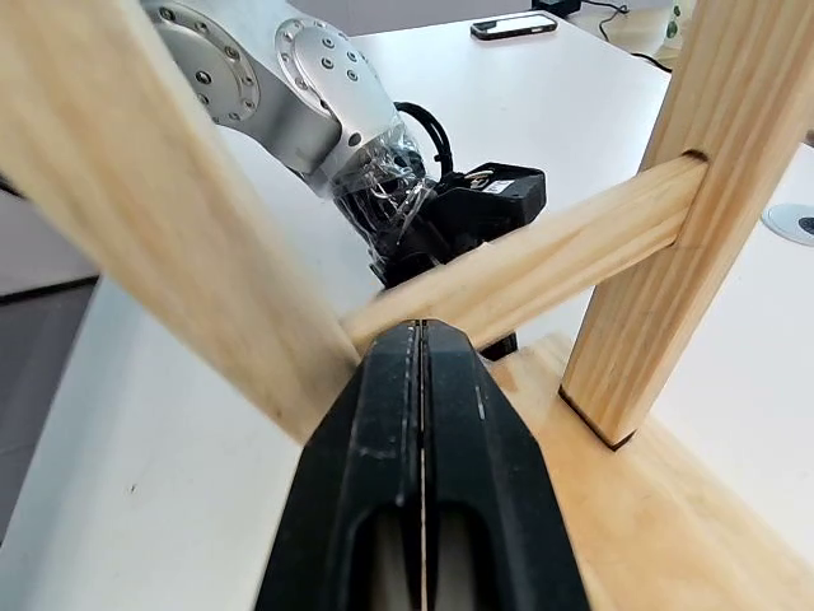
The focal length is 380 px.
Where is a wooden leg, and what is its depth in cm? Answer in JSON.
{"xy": [111, 143], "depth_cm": 6.8}
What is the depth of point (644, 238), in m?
0.129
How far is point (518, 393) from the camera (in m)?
0.229
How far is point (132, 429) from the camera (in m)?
0.229
